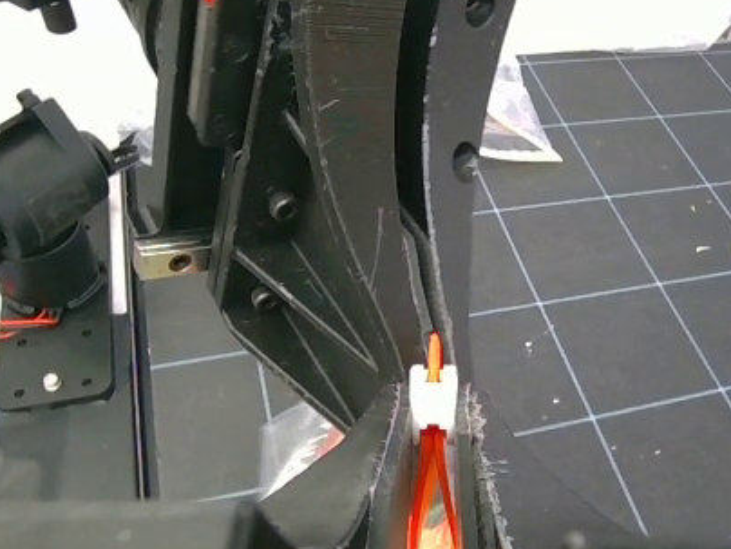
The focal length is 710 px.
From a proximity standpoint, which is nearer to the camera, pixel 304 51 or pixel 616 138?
pixel 304 51

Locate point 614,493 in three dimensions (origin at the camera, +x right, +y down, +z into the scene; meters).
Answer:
(0.163, 0.143, 0.441)

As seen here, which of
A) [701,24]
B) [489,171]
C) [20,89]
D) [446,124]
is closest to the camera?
[446,124]

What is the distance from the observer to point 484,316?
1.745ft

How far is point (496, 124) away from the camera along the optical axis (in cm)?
65.2

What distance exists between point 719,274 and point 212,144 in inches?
20.67

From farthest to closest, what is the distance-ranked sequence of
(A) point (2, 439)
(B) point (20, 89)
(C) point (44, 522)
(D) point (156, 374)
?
(D) point (156, 374) > (A) point (2, 439) > (B) point (20, 89) > (C) point (44, 522)

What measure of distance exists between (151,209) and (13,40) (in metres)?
0.287

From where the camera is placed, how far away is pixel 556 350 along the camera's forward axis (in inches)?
20.21

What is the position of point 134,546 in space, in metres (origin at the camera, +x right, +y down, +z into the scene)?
(-0.011, 0.013, 0.034)

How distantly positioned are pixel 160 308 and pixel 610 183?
15.79 inches

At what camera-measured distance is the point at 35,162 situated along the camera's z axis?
42.3cm

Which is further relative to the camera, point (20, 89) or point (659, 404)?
point (659, 404)

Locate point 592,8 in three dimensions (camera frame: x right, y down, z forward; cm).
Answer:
(24.8, -29.0, 76.6)

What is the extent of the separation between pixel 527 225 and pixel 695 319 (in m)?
0.158

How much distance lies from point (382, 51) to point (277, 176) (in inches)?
1.57

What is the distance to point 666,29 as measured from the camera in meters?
0.777

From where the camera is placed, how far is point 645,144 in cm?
67.4

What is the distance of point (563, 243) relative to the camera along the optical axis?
23.01 inches

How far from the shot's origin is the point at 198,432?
0.465 meters

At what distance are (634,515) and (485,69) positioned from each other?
0.369m

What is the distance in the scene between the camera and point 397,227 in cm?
15.3

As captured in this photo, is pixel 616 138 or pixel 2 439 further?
pixel 616 138
